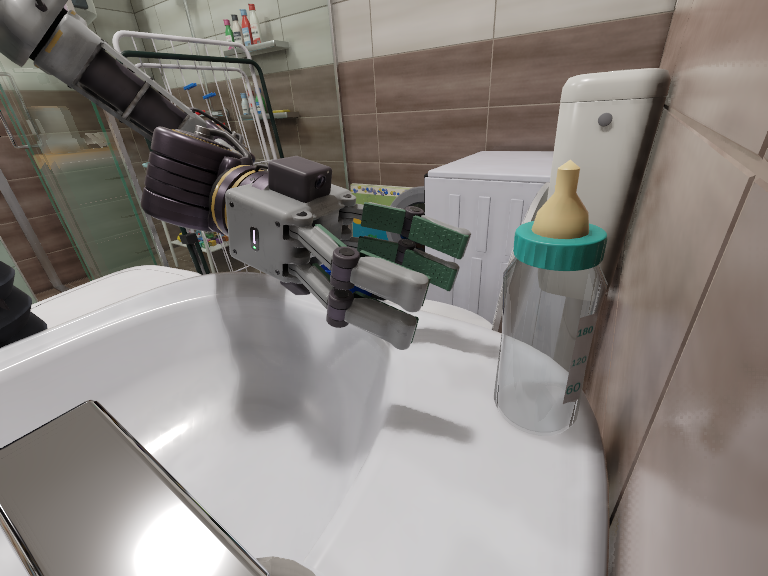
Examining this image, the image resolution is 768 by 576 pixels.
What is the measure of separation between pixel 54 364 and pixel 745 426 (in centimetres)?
48.9

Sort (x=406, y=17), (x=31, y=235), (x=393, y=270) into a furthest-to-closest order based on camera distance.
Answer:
(x=31, y=235) → (x=406, y=17) → (x=393, y=270)

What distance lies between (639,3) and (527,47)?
360 mm

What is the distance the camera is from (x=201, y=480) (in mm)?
334

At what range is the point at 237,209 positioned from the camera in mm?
245

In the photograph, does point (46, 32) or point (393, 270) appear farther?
point (46, 32)

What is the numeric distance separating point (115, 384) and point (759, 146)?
0.51 m

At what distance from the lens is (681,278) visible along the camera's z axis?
16.4 centimetres

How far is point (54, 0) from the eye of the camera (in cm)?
45.4

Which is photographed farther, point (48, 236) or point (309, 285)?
point (48, 236)

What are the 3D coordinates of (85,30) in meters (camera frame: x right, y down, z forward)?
(-0.409, -0.353, 0.478)

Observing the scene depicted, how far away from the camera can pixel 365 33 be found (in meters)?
1.72

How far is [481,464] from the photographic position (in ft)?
0.68

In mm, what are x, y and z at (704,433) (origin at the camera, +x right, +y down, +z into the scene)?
(88, 40, 95)

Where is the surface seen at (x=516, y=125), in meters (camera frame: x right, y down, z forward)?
(0.579, -0.710, 1.524)

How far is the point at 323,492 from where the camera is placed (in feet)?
1.01

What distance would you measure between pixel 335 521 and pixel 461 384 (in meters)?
0.13

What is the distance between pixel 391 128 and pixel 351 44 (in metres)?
0.45

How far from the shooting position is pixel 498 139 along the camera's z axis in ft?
5.21

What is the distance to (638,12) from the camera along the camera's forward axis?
118.5 cm

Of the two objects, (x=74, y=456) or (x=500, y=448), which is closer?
(x=74, y=456)

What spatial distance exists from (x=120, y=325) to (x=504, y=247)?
108.0 centimetres

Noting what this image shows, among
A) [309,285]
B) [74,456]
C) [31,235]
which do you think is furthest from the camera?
[31,235]
